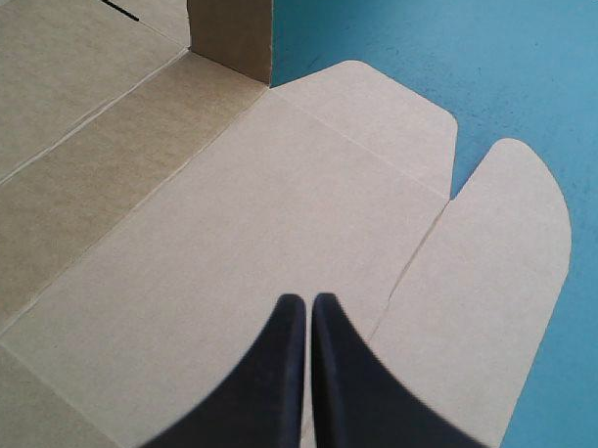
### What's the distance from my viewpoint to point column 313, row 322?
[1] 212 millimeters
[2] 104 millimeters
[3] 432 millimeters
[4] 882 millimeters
[2] 104 millimeters

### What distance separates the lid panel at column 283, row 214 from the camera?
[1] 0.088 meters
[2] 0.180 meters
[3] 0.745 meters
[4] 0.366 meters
[4] 0.366 meters

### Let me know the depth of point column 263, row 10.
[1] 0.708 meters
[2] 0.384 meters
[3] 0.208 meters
[2] 0.384 meters

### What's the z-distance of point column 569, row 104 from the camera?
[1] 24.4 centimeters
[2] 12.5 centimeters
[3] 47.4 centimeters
[3] 47.4 centimeters

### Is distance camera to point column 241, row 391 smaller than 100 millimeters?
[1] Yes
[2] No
[1] Yes

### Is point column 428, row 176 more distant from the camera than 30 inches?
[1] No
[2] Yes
[1] No

